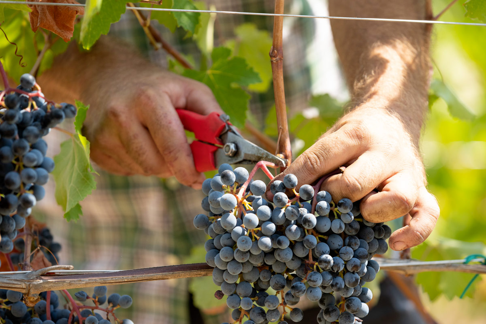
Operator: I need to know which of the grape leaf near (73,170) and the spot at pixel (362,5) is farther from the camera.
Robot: Farther: the spot at pixel (362,5)
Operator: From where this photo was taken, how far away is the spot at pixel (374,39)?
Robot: Roughly 63.9 cm from the viewpoint.
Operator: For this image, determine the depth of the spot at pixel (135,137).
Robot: The camera is 59.4 cm from the spot at pixel (135,137).
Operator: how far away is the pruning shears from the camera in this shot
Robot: Roughly 56.4 cm.
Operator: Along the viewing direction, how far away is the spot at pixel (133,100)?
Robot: Around 58.9 cm.
